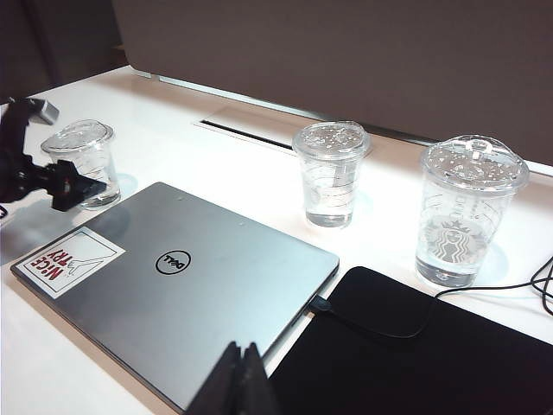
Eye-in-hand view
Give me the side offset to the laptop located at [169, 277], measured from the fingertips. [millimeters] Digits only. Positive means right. -123
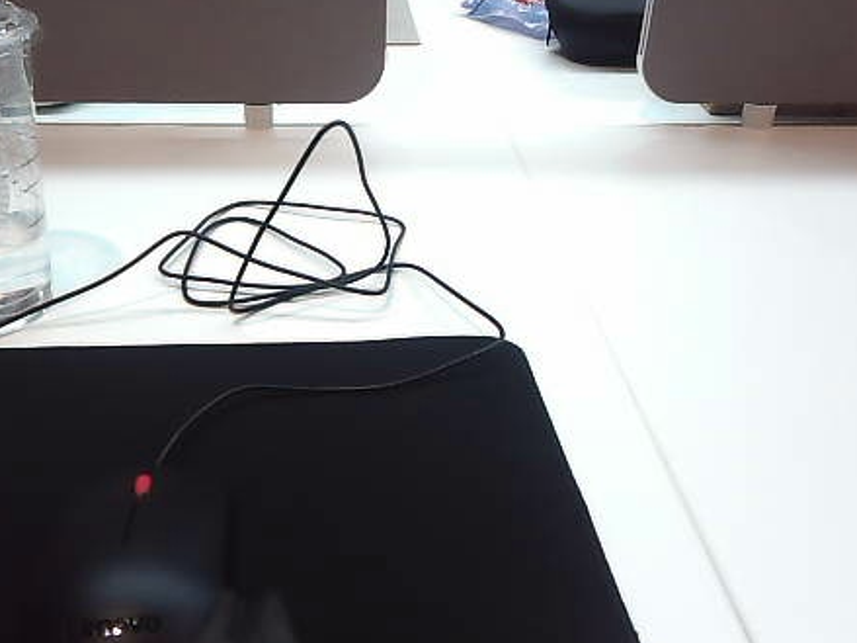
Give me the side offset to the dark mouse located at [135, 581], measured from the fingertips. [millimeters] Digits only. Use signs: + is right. -52
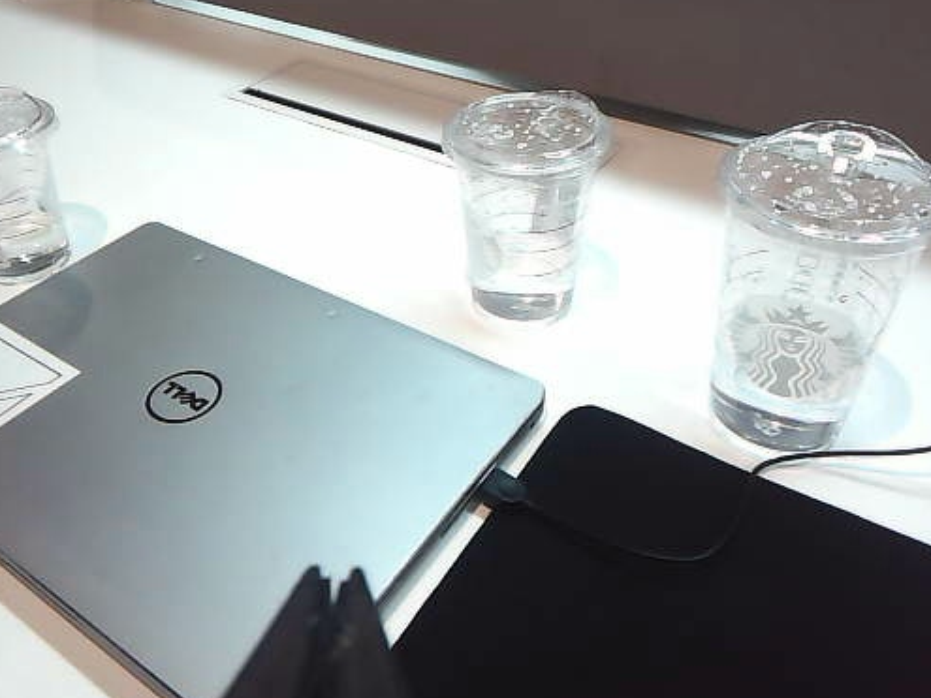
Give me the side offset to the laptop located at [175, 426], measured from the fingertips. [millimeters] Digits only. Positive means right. -124
